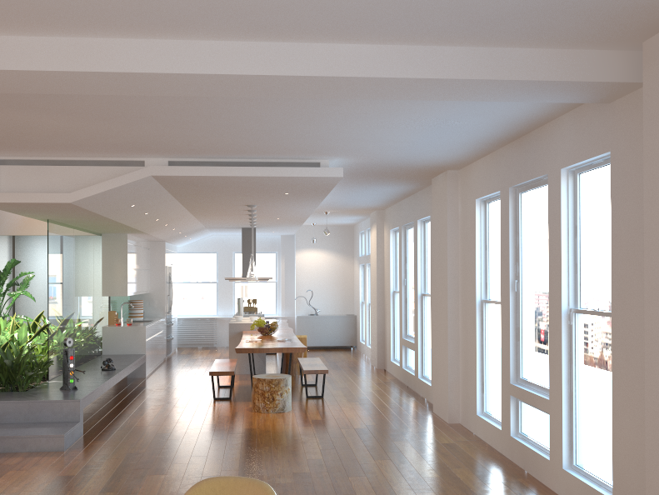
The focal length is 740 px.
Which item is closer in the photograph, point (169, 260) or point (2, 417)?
point (2, 417)

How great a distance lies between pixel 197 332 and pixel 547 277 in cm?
1192

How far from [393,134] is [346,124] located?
551mm

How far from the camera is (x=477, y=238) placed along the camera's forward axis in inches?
288

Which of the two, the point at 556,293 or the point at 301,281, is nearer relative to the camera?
the point at 556,293

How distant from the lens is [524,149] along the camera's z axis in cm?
600

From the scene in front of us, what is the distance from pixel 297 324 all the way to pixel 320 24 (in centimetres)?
1261

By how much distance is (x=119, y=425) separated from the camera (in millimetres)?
7795

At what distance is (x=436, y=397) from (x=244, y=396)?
270cm

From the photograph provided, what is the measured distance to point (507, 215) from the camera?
639 cm

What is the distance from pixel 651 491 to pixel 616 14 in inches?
94.1

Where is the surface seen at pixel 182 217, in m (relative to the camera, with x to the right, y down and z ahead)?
(-2.20, -0.45, 11.09)

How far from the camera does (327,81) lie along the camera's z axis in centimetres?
401

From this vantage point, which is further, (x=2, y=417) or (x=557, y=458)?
(x=2, y=417)

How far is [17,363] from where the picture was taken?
7790mm

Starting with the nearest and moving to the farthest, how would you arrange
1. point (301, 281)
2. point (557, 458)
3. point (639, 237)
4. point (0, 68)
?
point (0, 68)
point (639, 237)
point (557, 458)
point (301, 281)

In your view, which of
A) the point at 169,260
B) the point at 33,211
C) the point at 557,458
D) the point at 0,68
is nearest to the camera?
the point at 0,68

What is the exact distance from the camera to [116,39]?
3.81 meters

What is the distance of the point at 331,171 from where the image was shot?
706cm

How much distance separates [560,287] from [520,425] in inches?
61.6

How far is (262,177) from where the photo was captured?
7049mm

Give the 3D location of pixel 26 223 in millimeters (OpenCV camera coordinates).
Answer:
(-4934, -385, 12004)

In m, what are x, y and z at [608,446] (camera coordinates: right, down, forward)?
(1.78, 1.27, 4.69)
